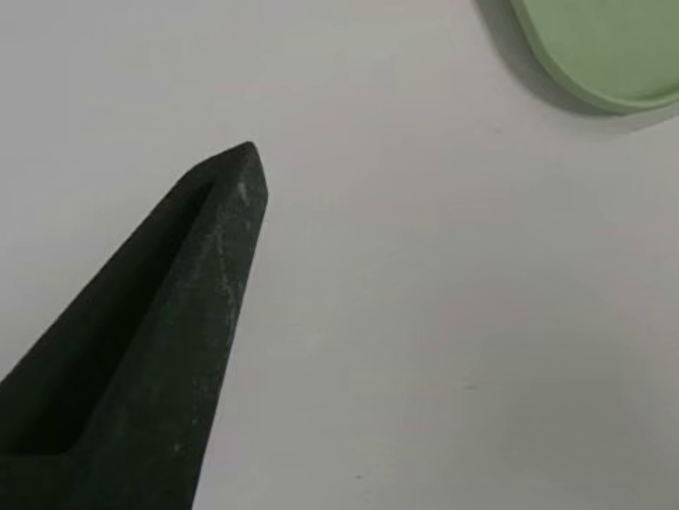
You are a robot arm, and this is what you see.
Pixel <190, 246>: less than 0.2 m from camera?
Yes.
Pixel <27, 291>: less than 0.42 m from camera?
Yes.
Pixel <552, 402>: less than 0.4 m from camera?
Yes.
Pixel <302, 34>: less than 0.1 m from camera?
No.
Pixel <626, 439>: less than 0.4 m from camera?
Yes.
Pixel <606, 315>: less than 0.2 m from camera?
No.
